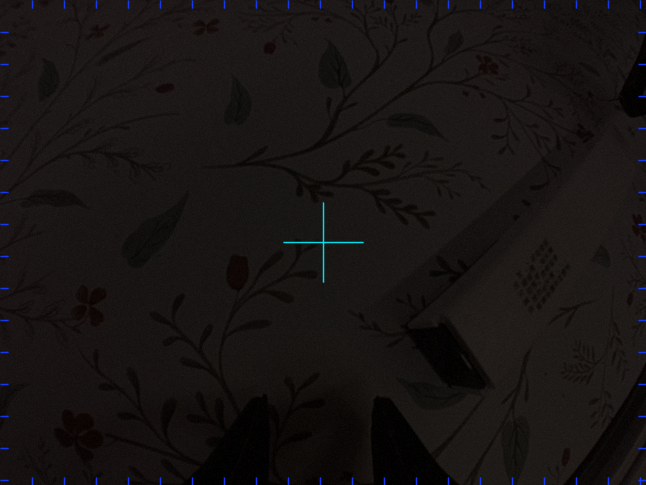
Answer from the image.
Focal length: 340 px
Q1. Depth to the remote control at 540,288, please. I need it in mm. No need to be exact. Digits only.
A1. 92

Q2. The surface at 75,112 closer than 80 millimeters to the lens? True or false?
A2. false

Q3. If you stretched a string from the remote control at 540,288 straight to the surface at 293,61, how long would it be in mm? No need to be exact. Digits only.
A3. 130

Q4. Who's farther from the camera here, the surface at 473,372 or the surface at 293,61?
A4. surface at 293,61

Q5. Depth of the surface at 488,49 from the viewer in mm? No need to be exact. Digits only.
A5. 161

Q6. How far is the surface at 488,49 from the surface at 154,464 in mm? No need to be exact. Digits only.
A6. 247

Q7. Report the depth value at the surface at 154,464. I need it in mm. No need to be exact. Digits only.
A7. 86

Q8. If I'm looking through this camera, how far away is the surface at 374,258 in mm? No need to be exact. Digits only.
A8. 115

